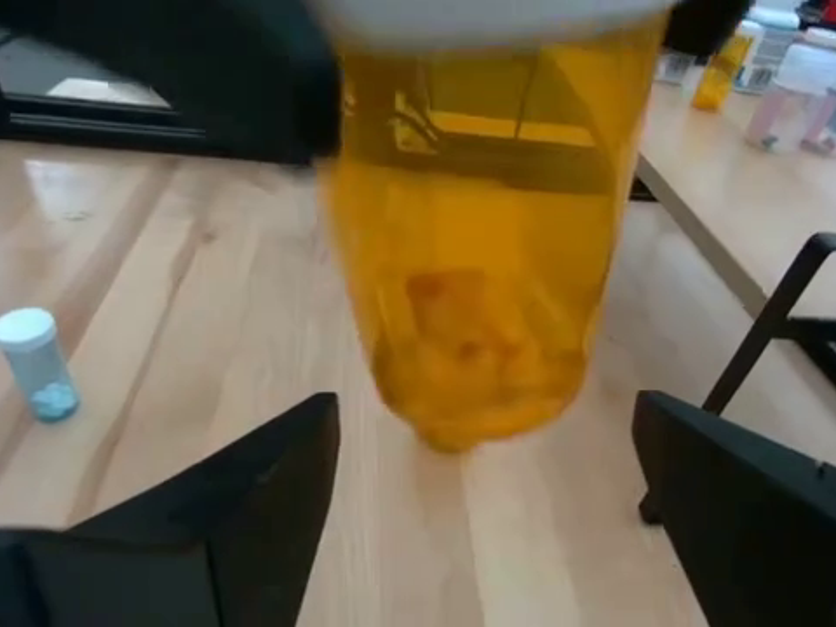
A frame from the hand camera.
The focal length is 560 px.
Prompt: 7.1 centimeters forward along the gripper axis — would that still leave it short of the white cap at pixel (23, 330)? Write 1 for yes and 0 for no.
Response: 1

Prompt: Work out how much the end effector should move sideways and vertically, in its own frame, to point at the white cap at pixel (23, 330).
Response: Left: 211 millimeters, down: 47 millimeters

